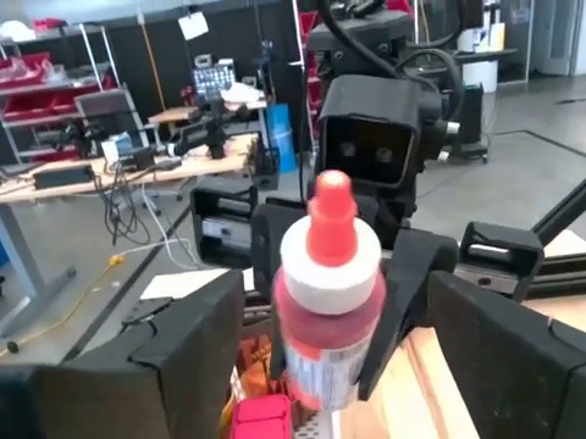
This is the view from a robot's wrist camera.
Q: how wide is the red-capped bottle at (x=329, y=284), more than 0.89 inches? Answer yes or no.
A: yes
